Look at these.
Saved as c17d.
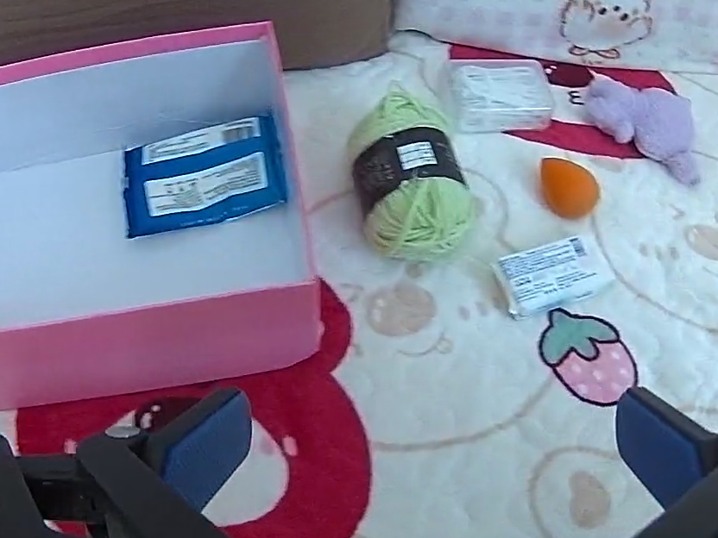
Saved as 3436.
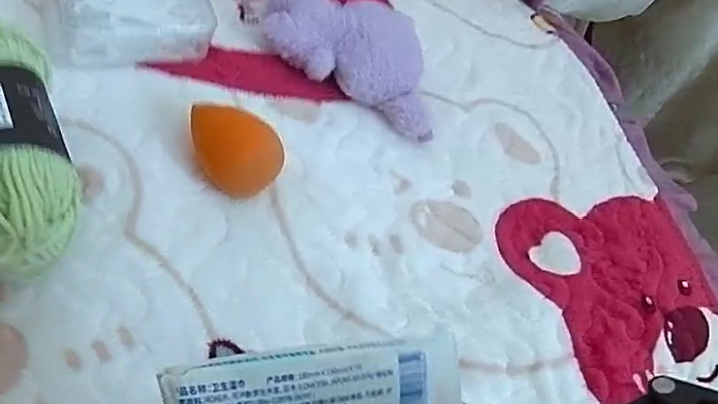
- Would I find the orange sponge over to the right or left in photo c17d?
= right
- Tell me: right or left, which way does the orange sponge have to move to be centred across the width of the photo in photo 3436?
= right
